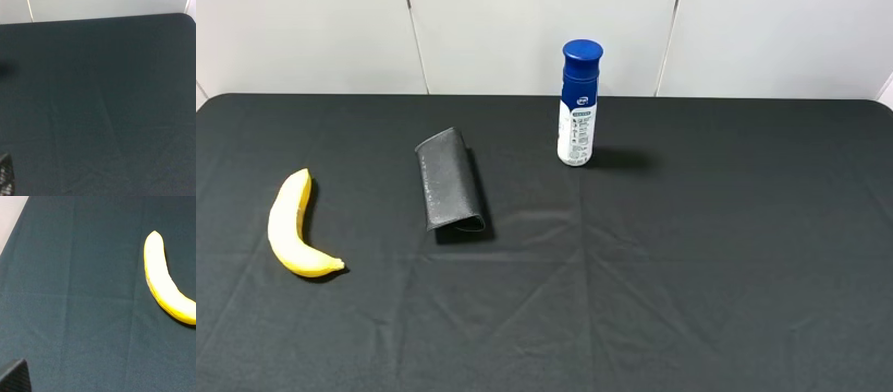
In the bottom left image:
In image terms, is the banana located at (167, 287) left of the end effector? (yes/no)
No
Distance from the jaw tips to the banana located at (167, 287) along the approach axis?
26.5cm
